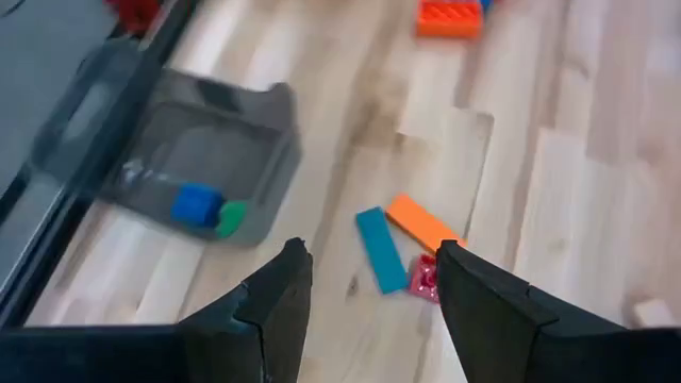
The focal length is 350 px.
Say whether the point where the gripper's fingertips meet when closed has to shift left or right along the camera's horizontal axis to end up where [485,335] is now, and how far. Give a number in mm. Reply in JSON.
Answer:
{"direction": "right", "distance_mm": 21}

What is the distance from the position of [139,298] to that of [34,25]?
2.039m

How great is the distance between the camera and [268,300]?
67 mm

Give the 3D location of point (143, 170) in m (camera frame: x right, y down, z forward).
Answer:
(-0.205, -0.025, 0.351)

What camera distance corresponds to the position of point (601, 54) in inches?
13.89

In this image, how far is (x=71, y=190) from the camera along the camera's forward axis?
33.0 cm

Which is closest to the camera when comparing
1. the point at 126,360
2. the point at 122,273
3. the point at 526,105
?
the point at 126,360

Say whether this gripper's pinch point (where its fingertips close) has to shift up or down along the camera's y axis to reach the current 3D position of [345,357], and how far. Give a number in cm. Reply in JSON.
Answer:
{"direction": "down", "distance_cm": 11.6}

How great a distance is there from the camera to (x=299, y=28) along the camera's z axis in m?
0.395

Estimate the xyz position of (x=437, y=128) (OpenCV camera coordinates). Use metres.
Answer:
(0.094, -0.066, 0.342)

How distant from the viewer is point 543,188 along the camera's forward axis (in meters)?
0.314

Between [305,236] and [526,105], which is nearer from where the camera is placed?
[305,236]

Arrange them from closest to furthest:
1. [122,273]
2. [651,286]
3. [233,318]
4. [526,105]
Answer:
1. [233,318]
2. [651,286]
3. [122,273]
4. [526,105]

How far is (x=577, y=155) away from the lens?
12.65 inches

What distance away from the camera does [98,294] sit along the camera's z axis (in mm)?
316

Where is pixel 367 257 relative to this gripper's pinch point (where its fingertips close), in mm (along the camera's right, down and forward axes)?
(11, 37, 198)

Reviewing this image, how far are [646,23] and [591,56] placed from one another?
0.073 m

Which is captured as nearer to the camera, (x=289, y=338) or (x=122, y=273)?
(x=289, y=338)

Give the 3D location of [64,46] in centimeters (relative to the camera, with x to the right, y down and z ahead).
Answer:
(-128.0, -68.2, 156.4)

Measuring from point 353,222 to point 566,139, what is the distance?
219 mm

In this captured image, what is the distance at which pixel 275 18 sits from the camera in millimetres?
402

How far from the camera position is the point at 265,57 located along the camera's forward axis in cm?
38.5

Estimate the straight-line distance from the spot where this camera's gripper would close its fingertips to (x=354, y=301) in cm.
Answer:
20.1

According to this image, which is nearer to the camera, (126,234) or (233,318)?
(233,318)

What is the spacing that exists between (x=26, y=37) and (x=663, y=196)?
2316 millimetres

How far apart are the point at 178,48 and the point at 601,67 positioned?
1.514 feet

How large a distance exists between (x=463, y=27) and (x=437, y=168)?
156 millimetres
